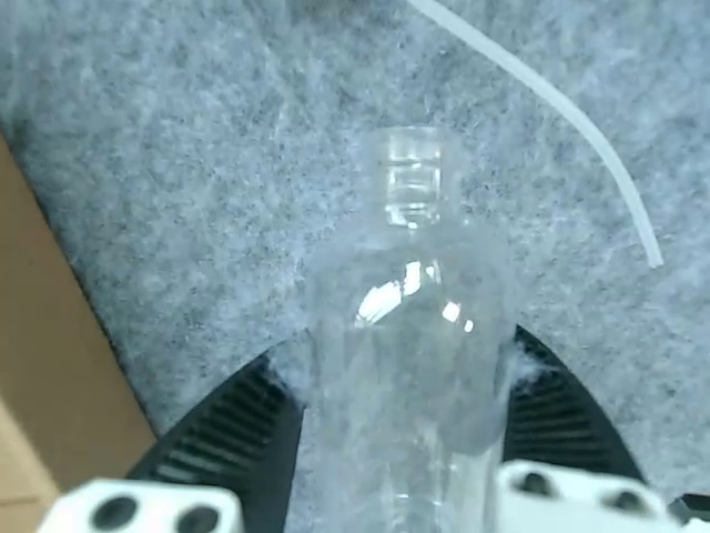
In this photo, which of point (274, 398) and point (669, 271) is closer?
point (274, 398)

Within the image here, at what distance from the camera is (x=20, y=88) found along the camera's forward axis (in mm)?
120

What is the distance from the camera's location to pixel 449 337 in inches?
4.60

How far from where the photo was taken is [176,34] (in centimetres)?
11.3

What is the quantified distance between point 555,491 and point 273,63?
0.10 meters

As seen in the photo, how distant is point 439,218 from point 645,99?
0.05 metres

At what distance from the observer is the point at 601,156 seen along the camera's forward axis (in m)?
0.12

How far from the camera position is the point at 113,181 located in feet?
0.42

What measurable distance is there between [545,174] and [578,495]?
7.5cm

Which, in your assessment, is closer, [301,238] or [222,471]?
[222,471]

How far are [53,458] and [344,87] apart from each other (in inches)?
4.23

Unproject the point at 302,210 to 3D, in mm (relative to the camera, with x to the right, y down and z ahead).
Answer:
(-13, -14, 129)

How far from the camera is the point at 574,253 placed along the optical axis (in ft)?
0.42

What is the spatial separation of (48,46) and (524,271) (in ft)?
0.42

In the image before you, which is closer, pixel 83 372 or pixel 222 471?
pixel 222 471

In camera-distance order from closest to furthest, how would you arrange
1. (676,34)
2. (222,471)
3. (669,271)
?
(222,471) < (676,34) < (669,271)

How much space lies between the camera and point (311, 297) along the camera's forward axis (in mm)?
138

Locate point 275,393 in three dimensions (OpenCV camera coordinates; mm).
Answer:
(-17, 27, 106)

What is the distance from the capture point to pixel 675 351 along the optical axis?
0.458 ft

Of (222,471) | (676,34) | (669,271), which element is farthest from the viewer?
(669,271)

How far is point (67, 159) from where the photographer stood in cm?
12.6

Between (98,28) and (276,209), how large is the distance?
0.186ft

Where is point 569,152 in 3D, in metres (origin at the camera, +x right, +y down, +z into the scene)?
(0.051, -0.027, 0.119)
